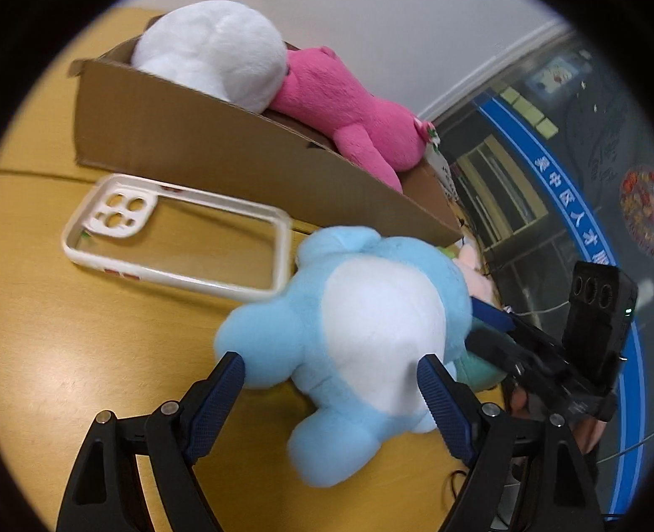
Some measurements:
Relative to the camera, the point at (421, 452) sits at a depth of 7.9 in.
The range from the camera to the point at (358, 109) is 12.1 in.
Seen from the camera, the point at (266, 443) lies at a depth of 5.3 in.
In this image, the depth of the point at (531, 311) is roughly 24.1 in.
